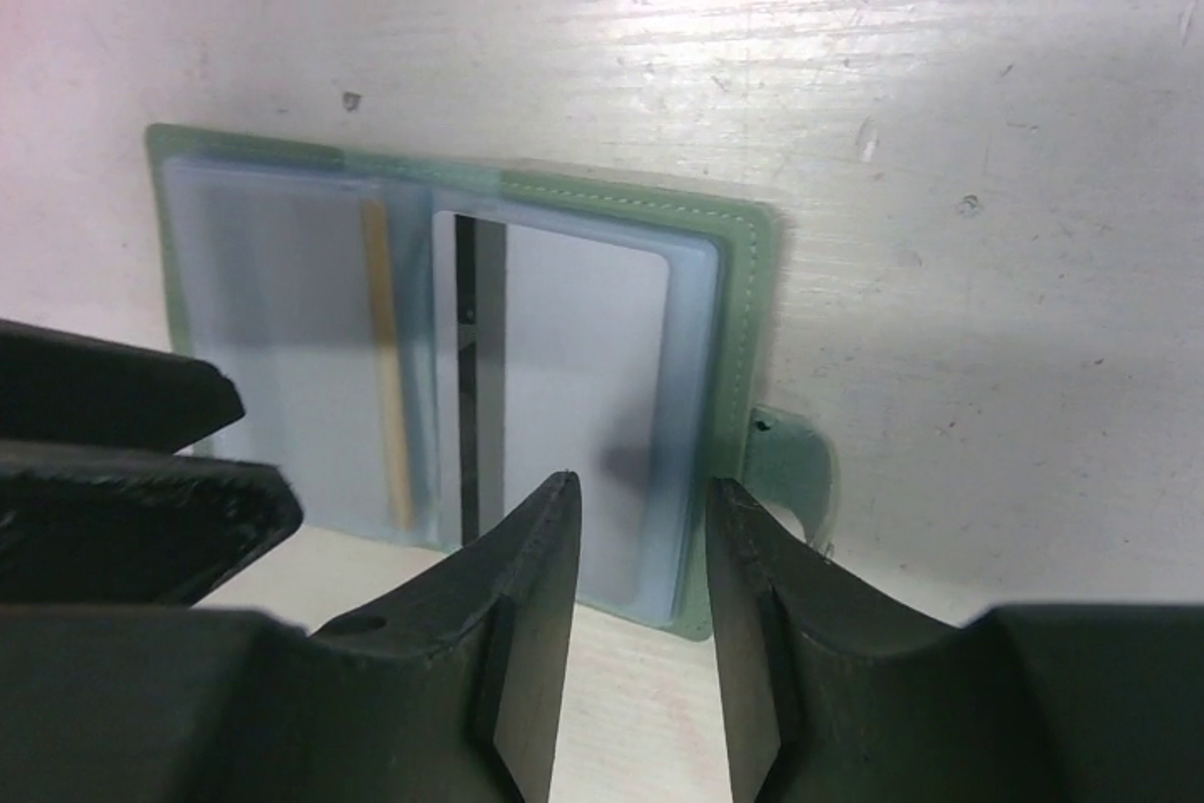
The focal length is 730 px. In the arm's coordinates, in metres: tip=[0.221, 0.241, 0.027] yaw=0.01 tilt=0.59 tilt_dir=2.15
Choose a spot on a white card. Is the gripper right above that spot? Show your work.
White card: at (596, 360)
Going straight down, the gripper lands at: (663, 459)
Offset right in the picture ≈ -0.016 m
Offset up in the picture ≈ 0.022 m
Picture right, in the arm's axes = (cos(yaw), sin(yaw)) = (cos(0.01), sin(0.01)) = (1.000, 0.010)
Picture up, in the arm's axes = (-sin(yaw), cos(yaw)) = (-0.010, 1.000)
Move = offset right × picture right + offset up × picture up = -0.016 × (1.000, 0.010) + 0.022 × (-0.010, 1.000) = (-0.016, 0.022) m
Target = tip + move = (0.221, 0.241) + (-0.016, 0.022) = (0.205, 0.263) m
Distance to move = √((-0.016)² + 0.022²) = 0.027 m
Lined up (within 0.02 m)? 0.027 ≥ 0.02, so no
